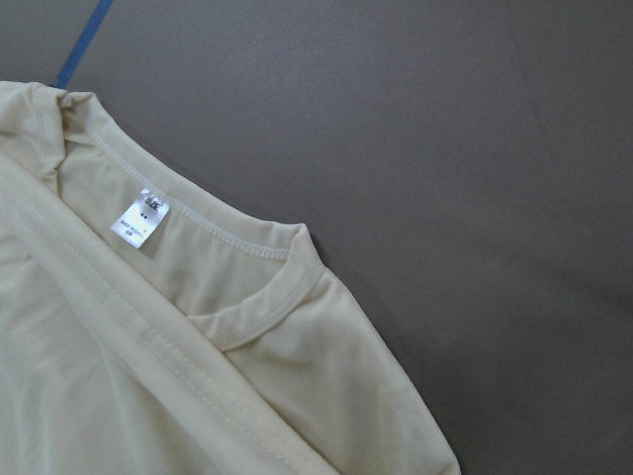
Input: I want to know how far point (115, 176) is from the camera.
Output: 24.0 cm.
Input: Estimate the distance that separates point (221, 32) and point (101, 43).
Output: About 8.0 cm.
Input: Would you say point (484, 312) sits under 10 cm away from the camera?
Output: no
